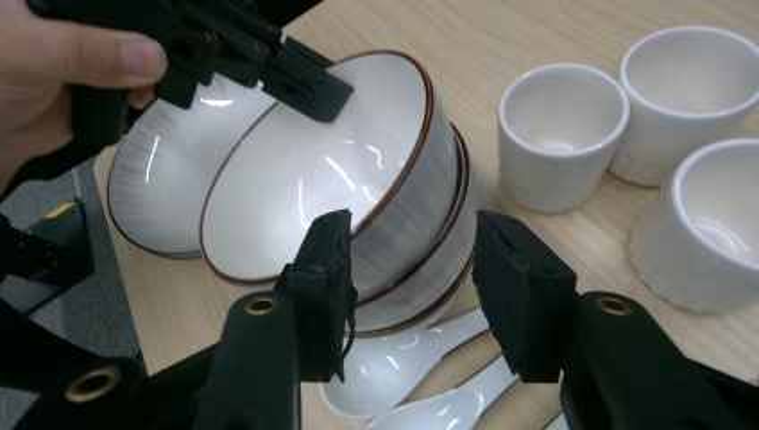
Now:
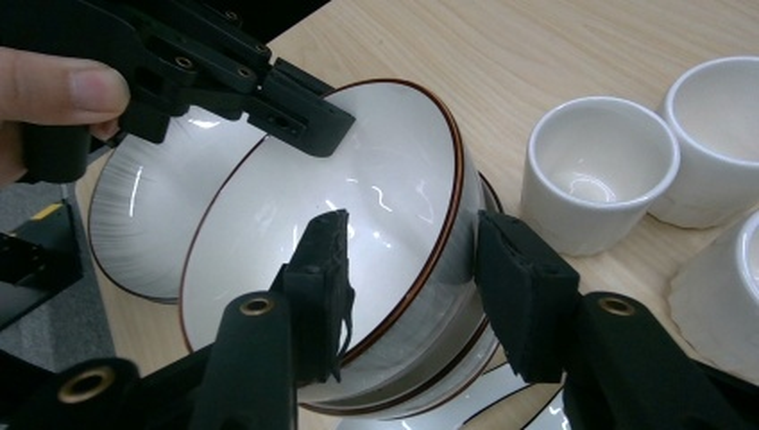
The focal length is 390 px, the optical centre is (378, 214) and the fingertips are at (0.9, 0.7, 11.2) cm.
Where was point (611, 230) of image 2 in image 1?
[573, 181]
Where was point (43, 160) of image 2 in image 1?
[87, 125]
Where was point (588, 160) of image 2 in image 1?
[552, 121]
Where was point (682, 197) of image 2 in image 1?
[639, 154]
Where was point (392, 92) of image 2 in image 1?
[386, 64]
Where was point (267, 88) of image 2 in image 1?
[279, 61]
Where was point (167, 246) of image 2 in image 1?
[178, 212]
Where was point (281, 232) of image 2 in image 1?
[288, 187]
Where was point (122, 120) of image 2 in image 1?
[157, 87]
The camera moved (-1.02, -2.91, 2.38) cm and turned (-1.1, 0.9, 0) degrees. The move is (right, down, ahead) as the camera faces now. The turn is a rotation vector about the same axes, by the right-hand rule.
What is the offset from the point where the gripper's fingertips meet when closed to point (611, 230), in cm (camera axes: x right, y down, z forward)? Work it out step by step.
Same point in image 1: (573, 181)
Lens distortion: small
With the camera's turn undone = (573, 181) rotated by (1.1, -0.9, 0) degrees = (566, 174)
Parallax in y = 174 - 230 = -56 px
Pixels from centre = 174 - 214 = -40 px
Depth = (focal length * move down - pixels from centre * move ahead) / parallax = (390 * (-2.91) - (-40) * 2.38) / (-56) = (-1134.9 - (-95.2)) / (-56) = -1039.7 / (-56) = 18.6 cm
Right of the camera = (x - centre x) * depth / focal length = (611 - 378) * 18.6 / 390 = 11.1 cm
Down from the camera = (y - centre y) * depth / focal length = (230 - 214) * 18.6 / 390 = 0.8 cm
From the fingertips = (right, down, depth) - fingertips = (11.1, 0.8, 18.6) - (0.9, 0.7, 11.2) = (10.2, 0.1, 7.4) cm
Is that point where the fingertips would close? no
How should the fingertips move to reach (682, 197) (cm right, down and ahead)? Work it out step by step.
Same point in image 1: (639, 154)
Lens distortion: small
With the camera's turn undone = (639, 154) rotated by (1.1, -0.9, 0) degrees = (631, 147)
Parallax in x = 631 - 682 = -51 px
Pixels from centre = 631 - 378 = 253 px
Depth = (focal length * move right - pixels from centre * move ahead) / parallax = (390 * (-1.02) - 253 * 2.38) / (-51) = (-397.8 - 602.14) / (-51) = -999.94 / (-51) = 19.6 cm
Right of the camera: about 15.5 cm
Down from the camera: about -0.8 cm
From the fingertips = (right, down, depth) - fingertips = (15.5, -0.8, 19.6) - (0.9, 0.7, 11.2) = (14.6, -1.5, 8.4) cm
Is that point where the fingertips would close? no
